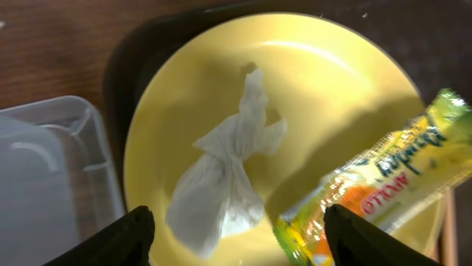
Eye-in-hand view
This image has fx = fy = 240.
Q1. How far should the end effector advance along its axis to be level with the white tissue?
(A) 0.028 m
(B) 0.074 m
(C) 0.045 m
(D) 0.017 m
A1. (A) 0.028 m

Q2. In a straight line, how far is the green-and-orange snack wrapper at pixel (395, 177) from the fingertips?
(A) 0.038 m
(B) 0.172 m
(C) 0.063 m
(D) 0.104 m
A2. (D) 0.104 m

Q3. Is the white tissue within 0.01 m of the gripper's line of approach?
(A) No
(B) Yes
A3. (A) No

